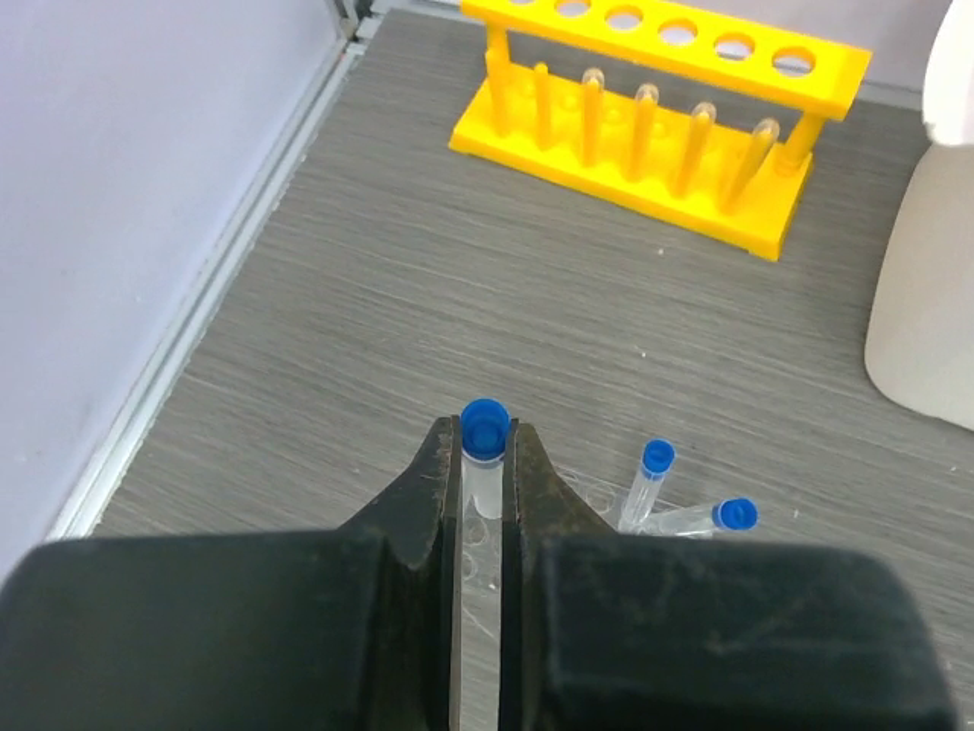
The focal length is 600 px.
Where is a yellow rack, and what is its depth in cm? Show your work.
Location: (670, 114)
Opposite edges: (485, 39), (813, 153)
Apparent span = sqrt((813 - 485)**2 + (153 - 39)**2) = 347 px
Real span ~ 21.1 cm
Depth = focal length * real span / apparent span = 600 * 21.1 / 347 = 36.5 cm
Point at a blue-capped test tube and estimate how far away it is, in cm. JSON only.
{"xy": [484, 431], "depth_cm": 13.4}
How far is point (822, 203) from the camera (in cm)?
38.1
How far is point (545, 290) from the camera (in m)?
0.39
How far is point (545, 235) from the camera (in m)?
0.40
